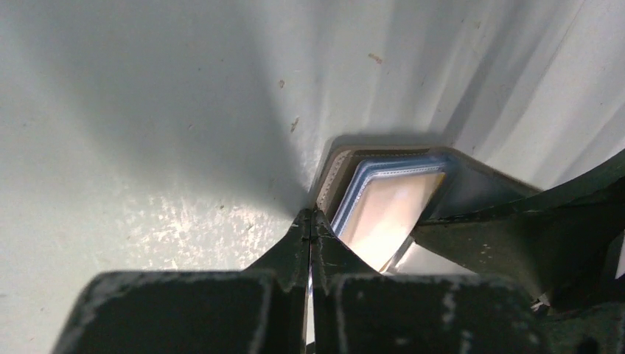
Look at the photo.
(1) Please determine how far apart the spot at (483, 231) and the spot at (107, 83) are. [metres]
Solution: 0.163
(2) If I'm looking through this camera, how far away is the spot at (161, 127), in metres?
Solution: 0.092
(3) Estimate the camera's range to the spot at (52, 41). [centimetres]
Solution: 6.8
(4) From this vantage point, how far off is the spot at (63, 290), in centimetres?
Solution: 11.1
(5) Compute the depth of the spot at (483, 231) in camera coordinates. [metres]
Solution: 0.156
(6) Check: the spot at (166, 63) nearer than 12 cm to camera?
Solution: Yes
